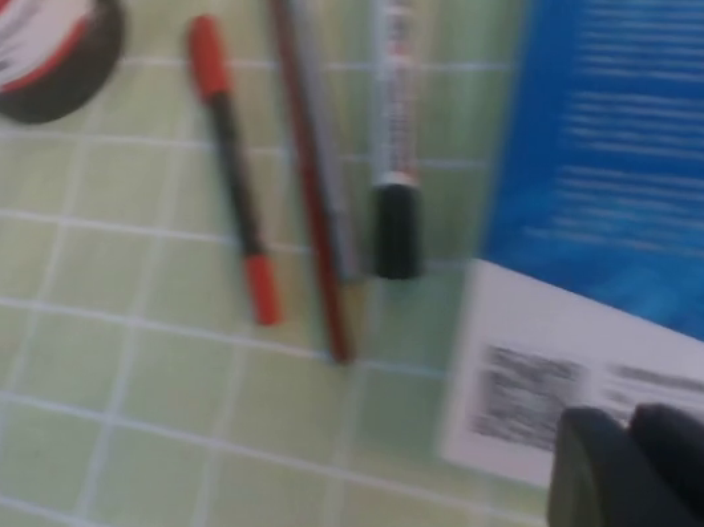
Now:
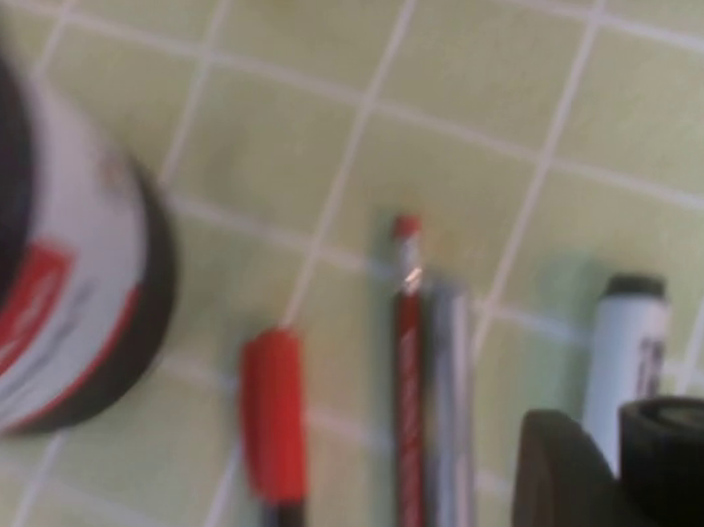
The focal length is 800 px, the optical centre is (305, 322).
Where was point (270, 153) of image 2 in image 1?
out of view
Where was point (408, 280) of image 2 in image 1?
out of view
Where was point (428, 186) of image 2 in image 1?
out of view
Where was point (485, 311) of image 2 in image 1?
out of view
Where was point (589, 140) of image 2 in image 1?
out of view
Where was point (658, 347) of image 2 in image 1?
out of view
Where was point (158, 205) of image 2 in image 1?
out of view
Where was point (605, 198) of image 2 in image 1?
out of view
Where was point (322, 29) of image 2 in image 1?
out of view
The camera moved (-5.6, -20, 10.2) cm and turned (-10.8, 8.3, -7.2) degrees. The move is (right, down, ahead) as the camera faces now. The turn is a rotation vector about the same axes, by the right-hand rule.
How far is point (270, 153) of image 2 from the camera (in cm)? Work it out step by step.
Same point in image 1: out of view, so can't triangulate
Estimated depth ≈ 21.4 cm
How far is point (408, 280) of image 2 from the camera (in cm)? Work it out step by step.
Same point in image 1: out of view, so can't triangulate
Estimated depth ≈ 19.9 cm
